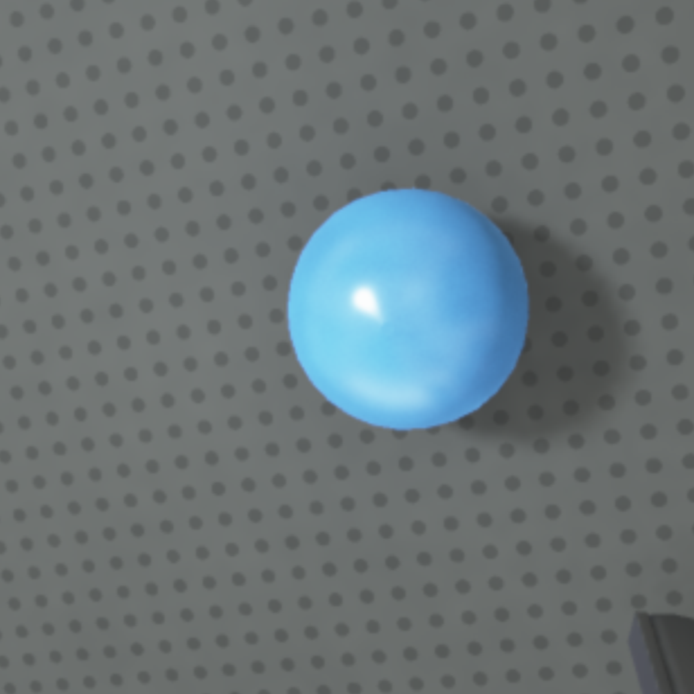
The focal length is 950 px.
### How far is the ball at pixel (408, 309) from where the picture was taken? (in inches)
Close to 9 inches.

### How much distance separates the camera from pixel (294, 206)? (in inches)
12 inches from the camera.

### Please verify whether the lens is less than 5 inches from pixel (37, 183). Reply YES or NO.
NO

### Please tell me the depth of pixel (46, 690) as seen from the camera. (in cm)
That's 35 centimetres.

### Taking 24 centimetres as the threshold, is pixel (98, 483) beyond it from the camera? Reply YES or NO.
YES

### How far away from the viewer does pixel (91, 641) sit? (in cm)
Roughly 35 centimetres from the viewpoint.

